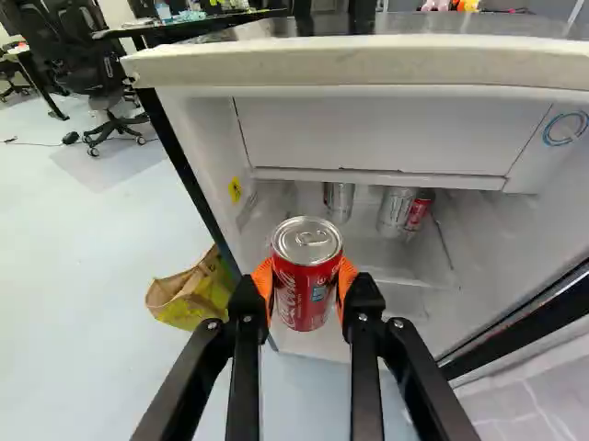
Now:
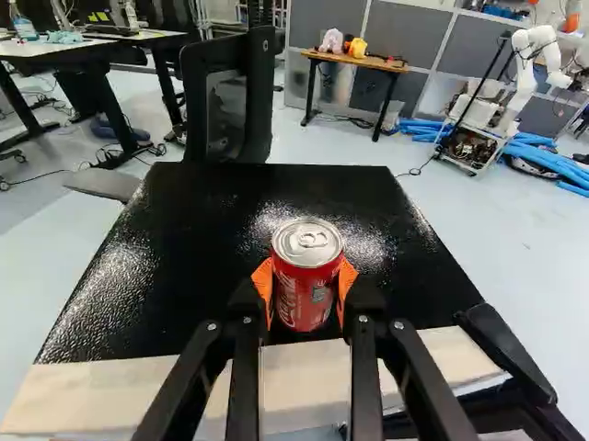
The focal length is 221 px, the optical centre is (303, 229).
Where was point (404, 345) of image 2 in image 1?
on the gripper
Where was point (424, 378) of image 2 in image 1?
on the gripper
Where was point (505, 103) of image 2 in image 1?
out of view
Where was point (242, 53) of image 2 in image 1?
out of view
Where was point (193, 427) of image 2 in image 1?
on the gripper
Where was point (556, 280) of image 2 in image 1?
out of view
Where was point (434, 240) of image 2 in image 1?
out of view
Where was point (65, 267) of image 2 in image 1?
[178, 198]
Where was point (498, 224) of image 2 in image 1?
out of view
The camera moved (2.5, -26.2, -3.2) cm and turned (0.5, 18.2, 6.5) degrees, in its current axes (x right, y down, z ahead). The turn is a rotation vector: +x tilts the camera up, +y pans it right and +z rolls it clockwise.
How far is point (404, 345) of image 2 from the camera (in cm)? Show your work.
In image 1: it moves with the camera, so can't triangulate
Estimated depth ~ 11.0 cm
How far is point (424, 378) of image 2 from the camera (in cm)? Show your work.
In image 1: it moves with the camera, so can't triangulate
Estimated depth ~ 9.5 cm
